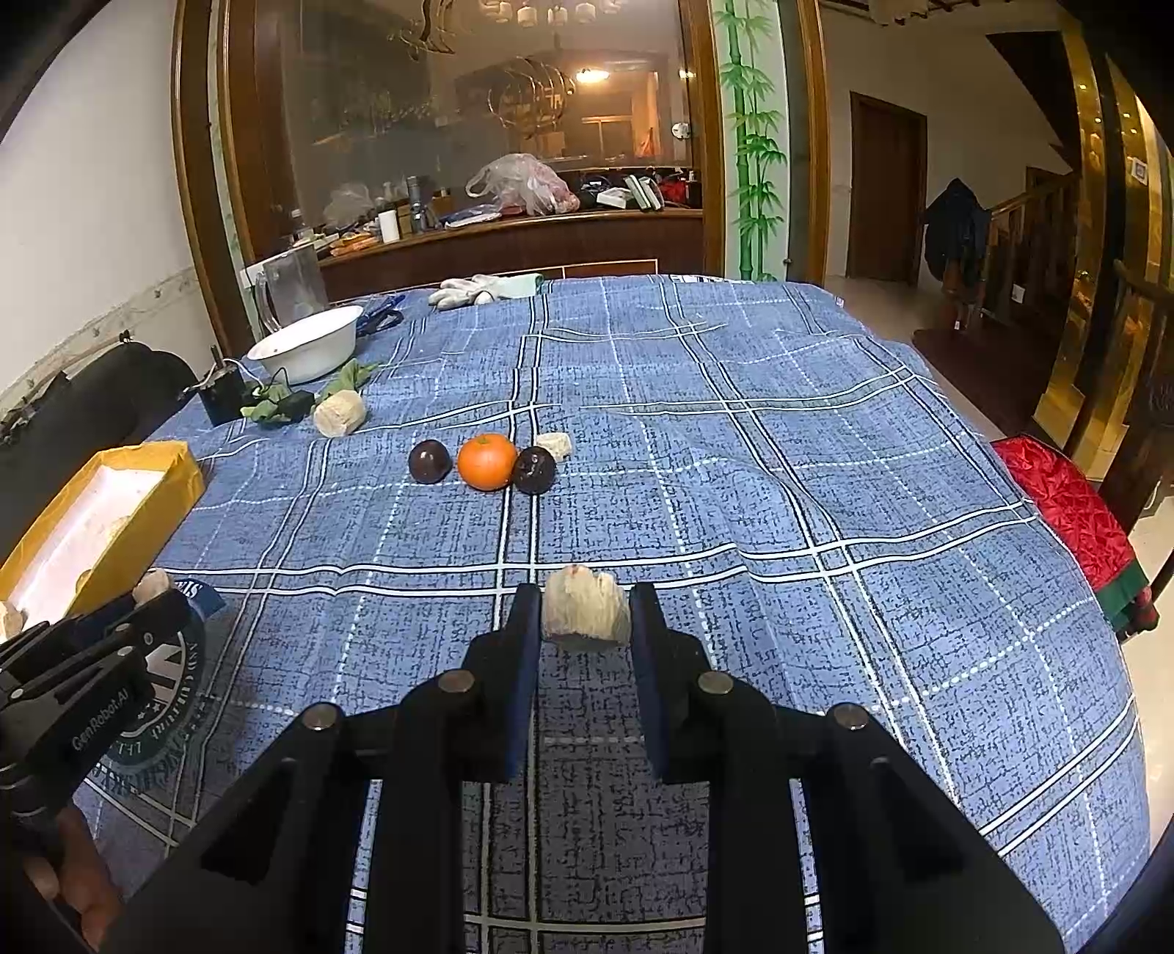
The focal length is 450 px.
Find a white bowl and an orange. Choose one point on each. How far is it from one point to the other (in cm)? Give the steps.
White bowl: at (312, 346), depth ≈ 39.9 cm
Orange: at (486, 459), depth ≈ 25.0 cm
Difference in the image plane ≈ 26.4 cm
Depth difference = 39.9 − 25.0 = 14.9 cm
Distance = √(difference in the image plane² + depth difference²) = √(26.4² + 14.9²) = 30.3 cm
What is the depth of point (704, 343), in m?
0.40
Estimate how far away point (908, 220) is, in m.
2.97
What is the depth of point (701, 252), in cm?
86.4
